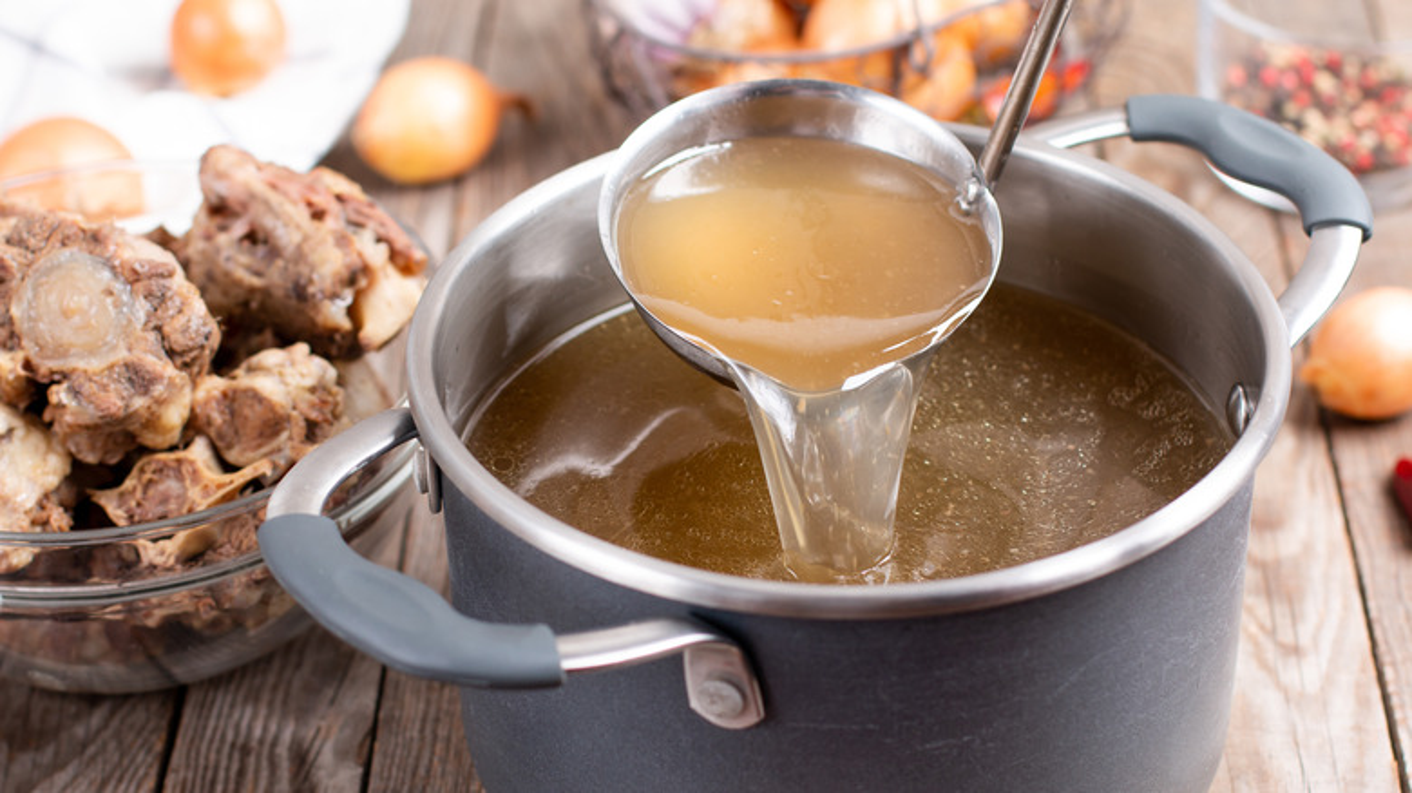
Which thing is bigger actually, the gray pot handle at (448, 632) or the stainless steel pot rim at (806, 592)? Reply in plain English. I'd go with the stainless steel pot rim.
